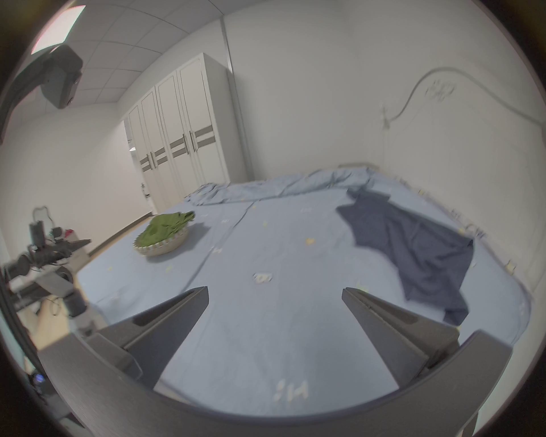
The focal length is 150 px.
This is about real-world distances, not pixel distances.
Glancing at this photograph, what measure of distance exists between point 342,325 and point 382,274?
16.4 centimetres

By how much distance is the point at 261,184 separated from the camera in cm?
111.5

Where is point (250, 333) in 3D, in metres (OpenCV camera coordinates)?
(-0.042, 0.212, 0.228)

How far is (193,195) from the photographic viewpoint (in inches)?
49.01

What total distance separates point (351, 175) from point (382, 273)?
0.78 meters

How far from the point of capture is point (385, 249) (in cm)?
34.2

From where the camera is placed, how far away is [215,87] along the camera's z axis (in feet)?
3.95

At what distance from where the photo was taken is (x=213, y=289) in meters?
0.34

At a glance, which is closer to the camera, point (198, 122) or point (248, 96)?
point (198, 122)

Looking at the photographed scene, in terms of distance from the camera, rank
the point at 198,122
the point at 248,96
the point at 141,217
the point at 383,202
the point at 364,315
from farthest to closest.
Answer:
1. the point at 141,217
2. the point at 248,96
3. the point at 198,122
4. the point at 383,202
5. the point at 364,315

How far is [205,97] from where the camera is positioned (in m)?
1.16

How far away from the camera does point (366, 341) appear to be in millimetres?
172

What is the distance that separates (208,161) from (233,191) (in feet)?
2.38

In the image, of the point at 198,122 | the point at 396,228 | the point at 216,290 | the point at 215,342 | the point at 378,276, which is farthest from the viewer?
the point at 198,122

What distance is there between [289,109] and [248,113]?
51.3 cm

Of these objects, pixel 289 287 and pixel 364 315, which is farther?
pixel 289 287

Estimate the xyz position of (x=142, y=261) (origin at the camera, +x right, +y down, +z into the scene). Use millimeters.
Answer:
(-553, 181, 481)

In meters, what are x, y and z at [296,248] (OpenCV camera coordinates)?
(0.071, 0.091, 0.445)

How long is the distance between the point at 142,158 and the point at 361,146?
3.01 m

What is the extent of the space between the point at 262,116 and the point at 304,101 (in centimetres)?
53.5

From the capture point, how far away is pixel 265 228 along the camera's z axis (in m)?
0.59

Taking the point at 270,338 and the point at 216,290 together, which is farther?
the point at 216,290

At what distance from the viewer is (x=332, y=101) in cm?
134.9
